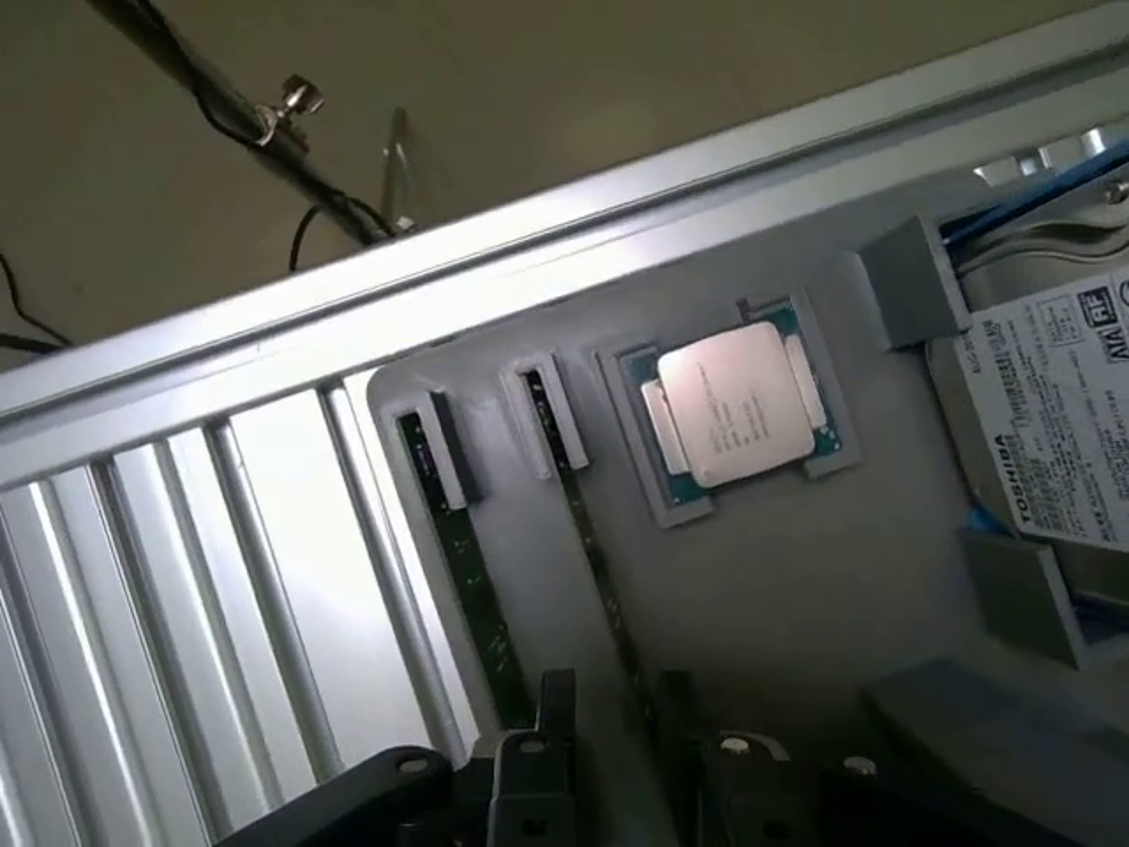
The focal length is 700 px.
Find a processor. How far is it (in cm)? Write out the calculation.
Pixel: (736, 410)
Opposite edges: (704, 340), (753, 476)
Apparent size = √((753 − 704)² + (476 − 340)²) = 145 px
Actual size ≈ 4.2 cm
Distance from the camera = focal length × actual size / apparent size = 700 × 4.2 / 145 = 20.3 cm
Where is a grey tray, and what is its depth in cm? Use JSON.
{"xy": [796, 600], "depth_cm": 21.6}
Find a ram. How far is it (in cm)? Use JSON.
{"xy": [590, 549], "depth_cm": 21.6}
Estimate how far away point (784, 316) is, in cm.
20.6
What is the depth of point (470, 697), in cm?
21.9
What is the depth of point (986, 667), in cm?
21.5
